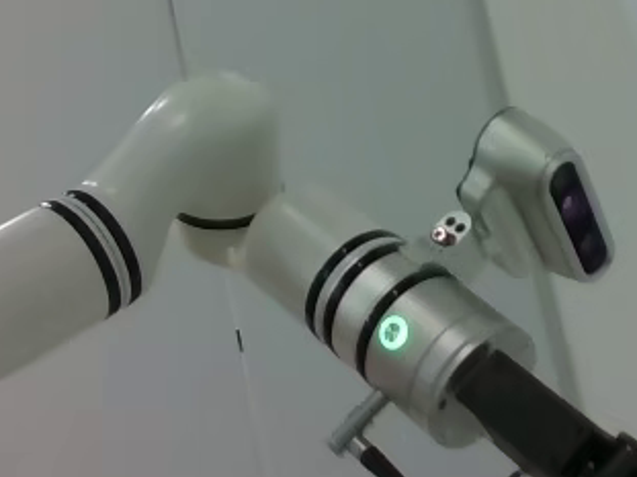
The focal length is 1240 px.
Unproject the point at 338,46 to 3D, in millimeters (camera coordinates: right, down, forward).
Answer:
(26, -251, 1609)

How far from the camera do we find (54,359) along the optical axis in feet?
4.959

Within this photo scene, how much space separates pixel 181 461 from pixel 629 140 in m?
0.673

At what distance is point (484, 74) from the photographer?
63.41 inches

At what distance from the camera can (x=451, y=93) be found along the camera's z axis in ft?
5.244

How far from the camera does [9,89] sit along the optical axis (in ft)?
5.178

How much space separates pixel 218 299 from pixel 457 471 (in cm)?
36.1

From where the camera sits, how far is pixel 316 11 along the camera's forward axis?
161.9 centimetres

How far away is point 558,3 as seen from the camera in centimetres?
128.1

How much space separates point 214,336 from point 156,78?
0.336 metres

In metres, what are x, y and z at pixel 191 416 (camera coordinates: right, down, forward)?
(-0.149, 0.211, 1.512)

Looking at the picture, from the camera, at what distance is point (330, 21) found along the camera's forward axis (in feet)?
5.303

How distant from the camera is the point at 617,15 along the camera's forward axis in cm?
112.9

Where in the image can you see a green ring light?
(394, 336)

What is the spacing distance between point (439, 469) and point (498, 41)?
0.533 meters

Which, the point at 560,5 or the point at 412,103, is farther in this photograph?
the point at 412,103
